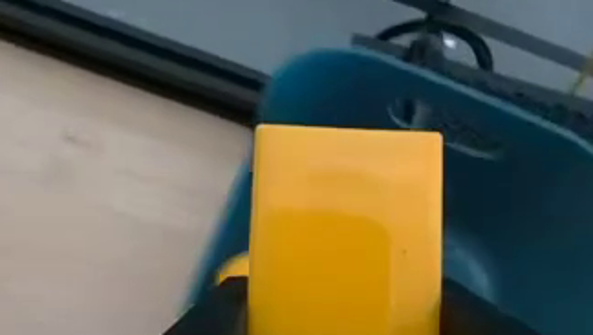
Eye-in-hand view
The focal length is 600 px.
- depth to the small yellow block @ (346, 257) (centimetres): 9.2
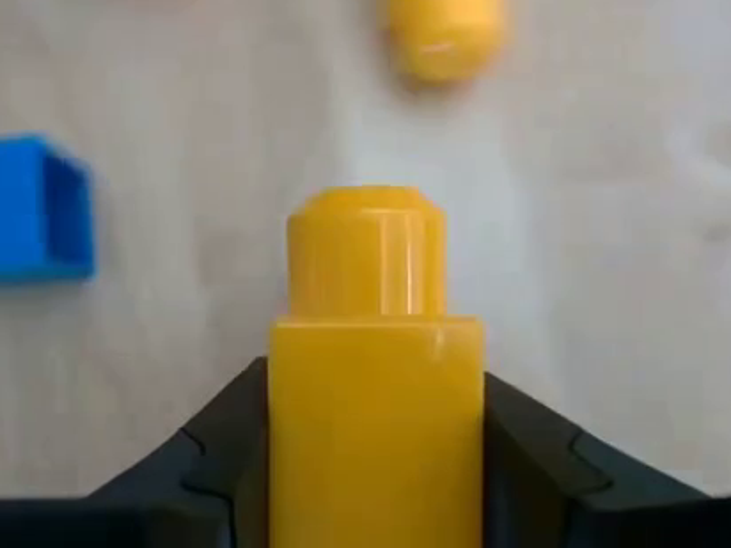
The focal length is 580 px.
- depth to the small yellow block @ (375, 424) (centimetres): 8.2
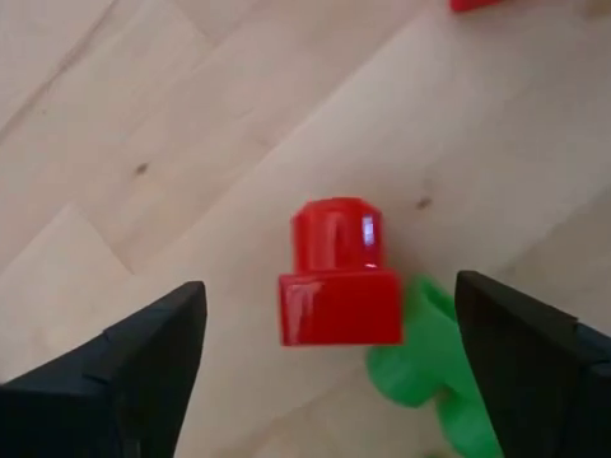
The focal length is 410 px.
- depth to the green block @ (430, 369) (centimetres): 12.6
